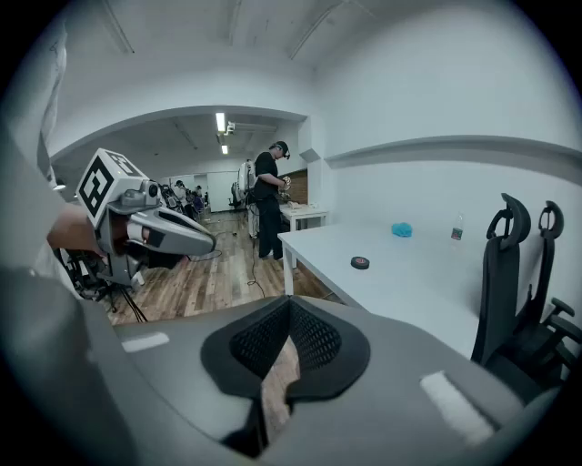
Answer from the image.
Question: Pixel (x=205, y=129) — depth?
Answer: The depth is 3.66 m.

Question: At what distance from the camera does pixel (x=365, y=174) appear?
Answer: Approximately 1.39 m.

Question: From this vantage point, how far off is pixel (x=248, y=266)?
Answer: I'd estimate 1.90 m.

Question: Can you tell if pixel (x=353, y=217) is more than 0.7 m away from the camera? True or false?
Answer: true

Question: Check whether the distance from the camera to pixel (x=370, y=279) is below 0.7 m. True or false?
Answer: true

